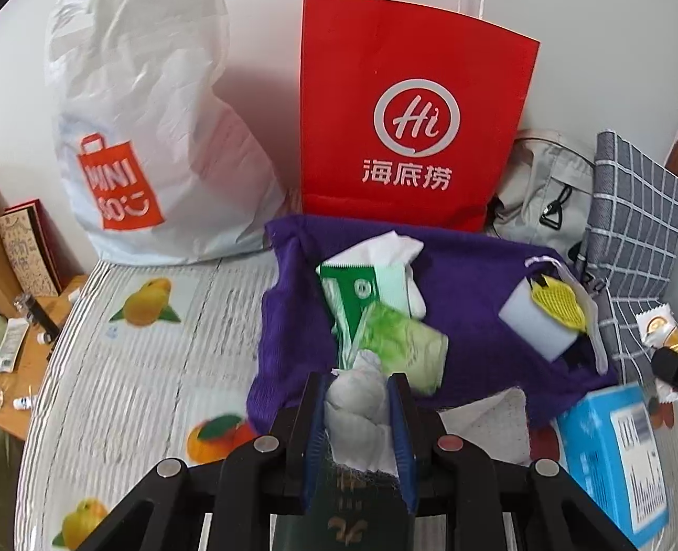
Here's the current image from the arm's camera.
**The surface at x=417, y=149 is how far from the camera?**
From the viewpoint of this photo, the surface at x=417, y=149 is 12.1 inches away.

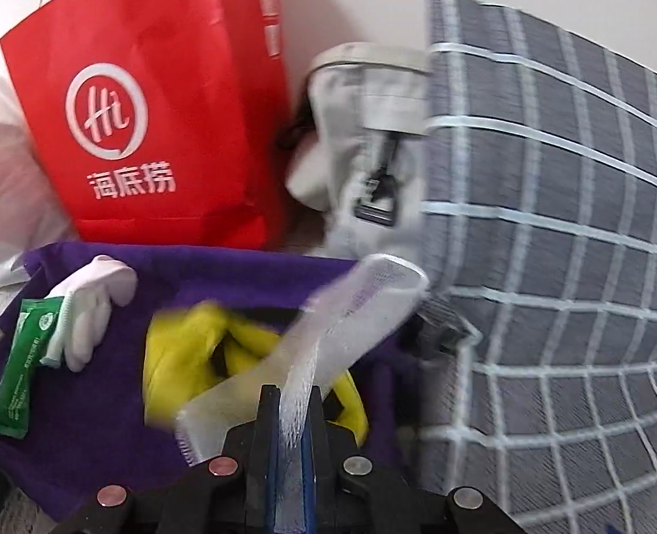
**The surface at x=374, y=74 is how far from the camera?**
From the viewpoint of this photo, the surface at x=374, y=74 is 8.2 inches away.

